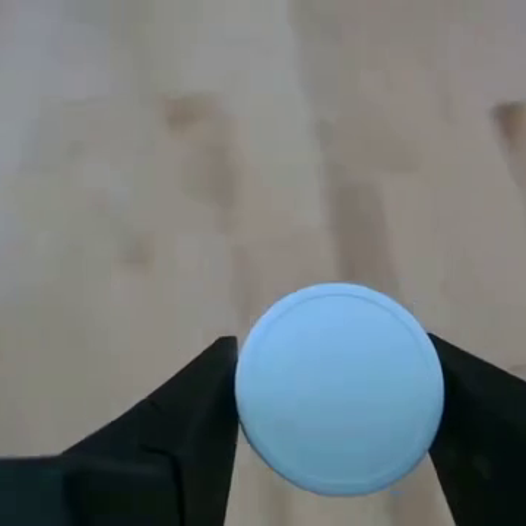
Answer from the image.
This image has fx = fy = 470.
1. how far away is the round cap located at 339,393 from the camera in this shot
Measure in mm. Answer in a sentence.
Looking through the camera, the round cap located at 339,393 is about 79 millimetres away.
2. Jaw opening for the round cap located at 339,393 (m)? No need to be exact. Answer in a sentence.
A gripper closing on the round cap located at 339,393 needs an opening of about 0.04 metres.
